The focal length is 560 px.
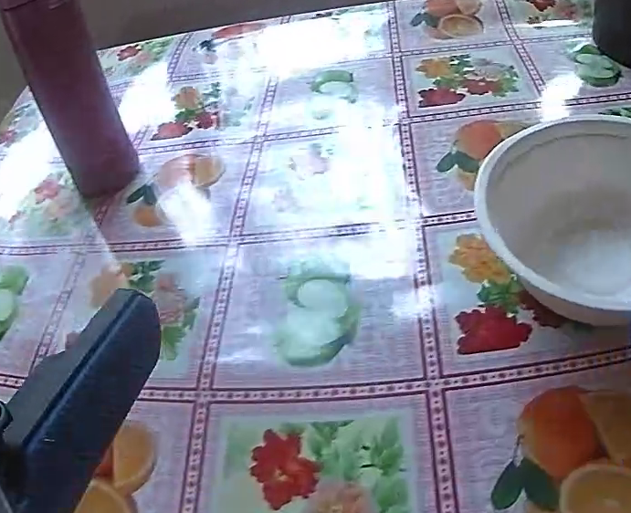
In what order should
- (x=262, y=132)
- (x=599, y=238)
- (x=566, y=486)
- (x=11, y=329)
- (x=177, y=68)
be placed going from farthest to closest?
(x=177, y=68)
(x=262, y=132)
(x=11, y=329)
(x=599, y=238)
(x=566, y=486)

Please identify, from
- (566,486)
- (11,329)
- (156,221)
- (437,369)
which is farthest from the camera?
(156,221)

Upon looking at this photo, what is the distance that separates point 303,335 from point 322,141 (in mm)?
188

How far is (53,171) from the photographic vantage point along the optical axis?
1.611 ft

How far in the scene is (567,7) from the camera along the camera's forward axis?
1.724 feet

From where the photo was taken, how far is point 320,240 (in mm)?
368

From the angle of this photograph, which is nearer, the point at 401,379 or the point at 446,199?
the point at 401,379

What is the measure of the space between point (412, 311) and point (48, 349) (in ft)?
0.765

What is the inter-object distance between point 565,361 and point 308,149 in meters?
0.262

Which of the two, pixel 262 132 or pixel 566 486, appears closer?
pixel 566 486

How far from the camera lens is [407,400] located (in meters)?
0.276

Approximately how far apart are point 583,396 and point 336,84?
0.361m

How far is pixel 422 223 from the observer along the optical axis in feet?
1.179

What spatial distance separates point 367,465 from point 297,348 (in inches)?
3.21

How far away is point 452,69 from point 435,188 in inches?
6.66

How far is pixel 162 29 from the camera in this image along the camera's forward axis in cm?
125.3

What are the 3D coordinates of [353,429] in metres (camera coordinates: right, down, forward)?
(0.017, 0.087, 0.271)

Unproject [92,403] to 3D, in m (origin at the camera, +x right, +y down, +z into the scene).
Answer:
(-0.038, 0.026, 0.089)

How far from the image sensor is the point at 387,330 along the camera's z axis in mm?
308

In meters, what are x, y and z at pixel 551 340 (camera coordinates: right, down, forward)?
(0.122, 0.049, 0.279)

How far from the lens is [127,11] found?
1.218 m

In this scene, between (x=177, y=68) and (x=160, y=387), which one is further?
(x=177, y=68)

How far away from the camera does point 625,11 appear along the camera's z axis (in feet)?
1.344
